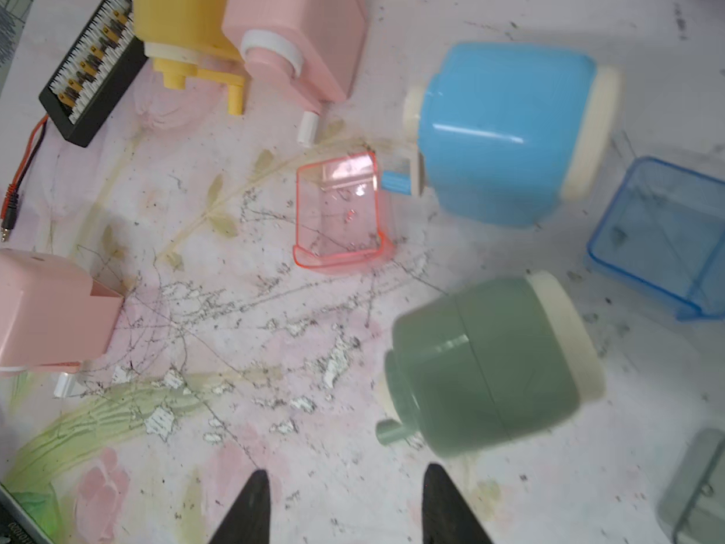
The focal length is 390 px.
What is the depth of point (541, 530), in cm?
19.5
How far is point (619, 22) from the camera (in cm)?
21.3
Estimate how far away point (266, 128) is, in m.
0.29
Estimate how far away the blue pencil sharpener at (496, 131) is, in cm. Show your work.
Real size ~ 6.8 cm
Edges: (419, 121), (606, 146)
Size in pixels = sqrt((606 - 419)**2 + (146 - 121)**2) = 189 px
Depth = focal length * real size / size in pixels = 390 * 6.8 / 189 = 14.0 cm
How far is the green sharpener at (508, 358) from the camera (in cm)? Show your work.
Real size ~ 7.3 cm
Edges: (388, 393), (588, 335)
Size in pixels = sqrt((588 - 388)**2 + (393 - 335)**2) = 208 px
Depth = focal length * real size / size in pixels = 390 * 7.3 / 208 = 13.7 cm
